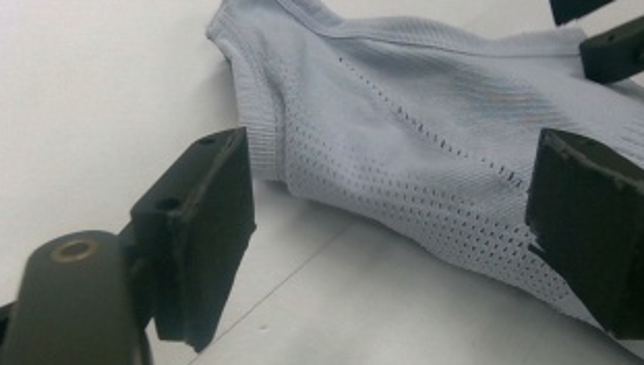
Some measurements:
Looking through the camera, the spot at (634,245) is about 0.073 m away.
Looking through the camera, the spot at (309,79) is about 0.199 m away.
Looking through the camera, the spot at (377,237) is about 0.197 m away.
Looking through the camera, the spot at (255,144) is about 0.184 m away.
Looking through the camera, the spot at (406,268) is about 0.190 m away.
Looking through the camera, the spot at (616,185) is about 0.078 m away.
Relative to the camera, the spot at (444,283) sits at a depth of 0.189 m.
